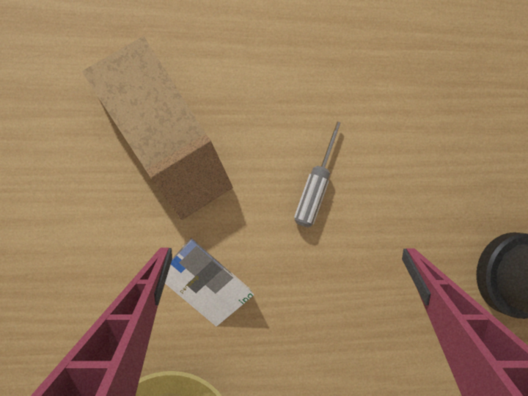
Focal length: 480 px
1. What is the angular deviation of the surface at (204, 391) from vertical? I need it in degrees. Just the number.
39
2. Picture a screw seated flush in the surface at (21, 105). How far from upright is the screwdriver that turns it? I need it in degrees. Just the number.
0
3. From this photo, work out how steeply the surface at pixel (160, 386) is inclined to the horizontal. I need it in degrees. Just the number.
44
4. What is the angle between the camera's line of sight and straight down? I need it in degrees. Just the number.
10
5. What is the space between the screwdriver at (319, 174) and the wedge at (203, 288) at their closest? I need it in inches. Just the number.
3.0
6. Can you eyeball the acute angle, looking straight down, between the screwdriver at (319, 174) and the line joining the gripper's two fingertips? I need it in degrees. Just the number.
70
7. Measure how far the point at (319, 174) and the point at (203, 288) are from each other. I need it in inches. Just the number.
6.1
